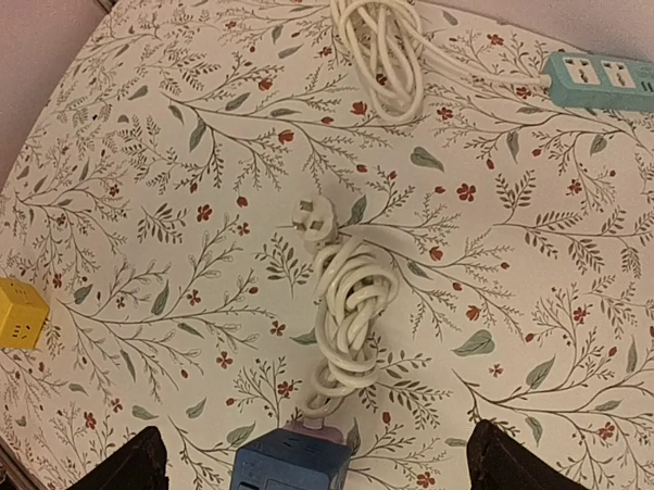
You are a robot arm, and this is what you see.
Starting at the middle of the photo, does the path to the teal power strip head towards or away from the right border?
(a) away from
(b) towards
(b) towards
Suppose the cube at [14, 312] and the teal power strip swapped spots. In the image, which side of the cube at [14, 312] would the teal power strip then be on: right or left?
(a) left
(b) right
(a) left
